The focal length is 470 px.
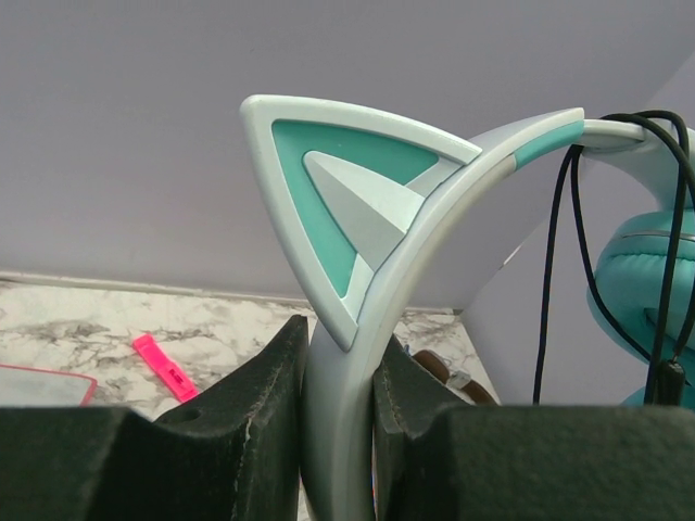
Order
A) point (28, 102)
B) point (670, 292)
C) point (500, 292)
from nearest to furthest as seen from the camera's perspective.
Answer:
point (670, 292)
point (28, 102)
point (500, 292)

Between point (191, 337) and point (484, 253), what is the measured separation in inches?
21.98

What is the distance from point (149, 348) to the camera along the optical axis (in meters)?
0.65

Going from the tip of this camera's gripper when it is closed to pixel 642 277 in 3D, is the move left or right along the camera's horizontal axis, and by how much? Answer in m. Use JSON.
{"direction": "right", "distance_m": 0.104}

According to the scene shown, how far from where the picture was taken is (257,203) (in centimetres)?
67.3

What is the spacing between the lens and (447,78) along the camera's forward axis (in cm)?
59.0

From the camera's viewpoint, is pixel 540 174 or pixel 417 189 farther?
pixel 540 174

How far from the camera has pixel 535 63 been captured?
23.72 inches

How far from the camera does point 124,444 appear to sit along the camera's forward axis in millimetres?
39

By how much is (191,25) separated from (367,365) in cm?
48.3

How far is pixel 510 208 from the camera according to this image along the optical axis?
832 mm

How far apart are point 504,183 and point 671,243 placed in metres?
0.67

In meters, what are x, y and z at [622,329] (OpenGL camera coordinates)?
(0.107, -0.027, -0.177)

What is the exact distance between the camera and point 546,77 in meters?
0.62

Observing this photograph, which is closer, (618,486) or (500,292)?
(618,486)

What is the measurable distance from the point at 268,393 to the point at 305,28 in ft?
1.63

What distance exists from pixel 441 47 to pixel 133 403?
22.96 inches

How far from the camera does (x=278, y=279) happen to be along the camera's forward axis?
31.83 inches

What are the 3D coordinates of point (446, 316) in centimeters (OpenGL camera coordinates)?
(21.2, -11.9, -99.4)

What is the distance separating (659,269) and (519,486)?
15.3 centimetres

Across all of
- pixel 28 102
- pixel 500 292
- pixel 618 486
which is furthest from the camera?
pixel 500 292

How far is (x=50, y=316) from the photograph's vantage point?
25.12 inches

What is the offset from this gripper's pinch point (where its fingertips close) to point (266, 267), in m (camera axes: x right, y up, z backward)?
(-0.130, 0.009, -0.631)

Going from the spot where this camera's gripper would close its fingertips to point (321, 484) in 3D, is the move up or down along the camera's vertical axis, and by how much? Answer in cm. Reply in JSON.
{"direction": "down", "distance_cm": 2.9}

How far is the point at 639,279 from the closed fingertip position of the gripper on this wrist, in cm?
10.5

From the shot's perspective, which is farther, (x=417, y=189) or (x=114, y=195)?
(x=114, y=195)

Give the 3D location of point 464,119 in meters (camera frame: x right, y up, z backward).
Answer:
(0.162, 0.194, -0.646)
